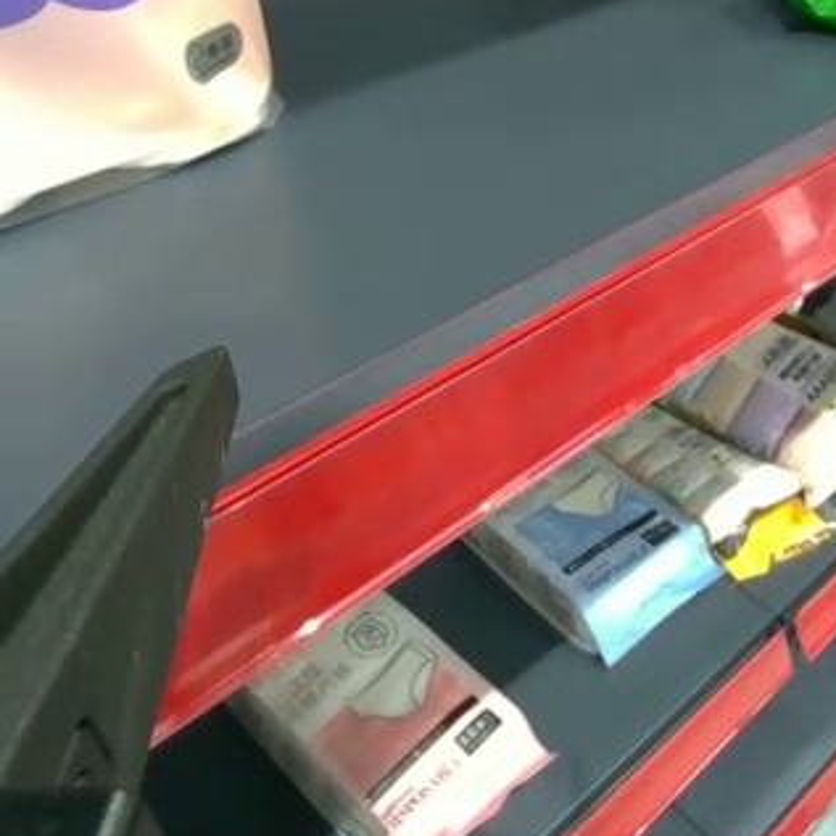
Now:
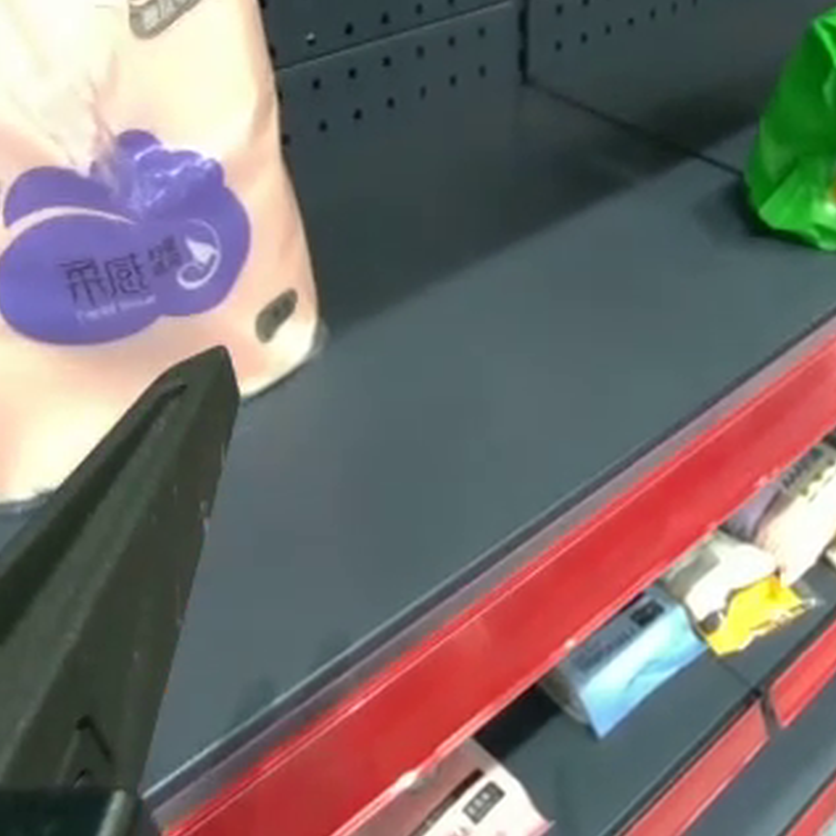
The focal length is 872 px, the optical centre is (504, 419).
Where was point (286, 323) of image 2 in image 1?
[227, 68]
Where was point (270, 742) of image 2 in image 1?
hidden
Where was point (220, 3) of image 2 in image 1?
out of view
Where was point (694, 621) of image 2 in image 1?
[711, 542]
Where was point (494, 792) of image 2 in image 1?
[490, 720]
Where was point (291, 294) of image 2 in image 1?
[233, 31]
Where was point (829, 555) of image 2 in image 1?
out of view
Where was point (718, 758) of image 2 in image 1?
[739, 692]
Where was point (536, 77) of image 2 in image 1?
out of view
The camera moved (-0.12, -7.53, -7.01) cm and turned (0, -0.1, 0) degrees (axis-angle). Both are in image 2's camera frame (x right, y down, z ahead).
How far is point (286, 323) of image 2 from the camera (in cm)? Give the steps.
In image 1: (227, 68)
Lens distortion: small
With the camera's turn undone = (227, 68) rotated by (0, 0.1, 0) degrees = (229, 68)
Disparity in y = 68 − 323 = -255 px
Pixels from centre = 68 − 419 = -351 px
Depth = (focal length × move down − pixels from centre × move ahead) / disparity = (872 × (-7.53) − (-351) × (-7.01)) / (-255) = (-6566.16 − 2460.51) / (-255) = -9026.67 / (-255) = 35.4 cm
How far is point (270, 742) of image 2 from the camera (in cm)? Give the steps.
In image 1: hidden, so can't triangulate
Depth by eye ≈ 25.1 cm
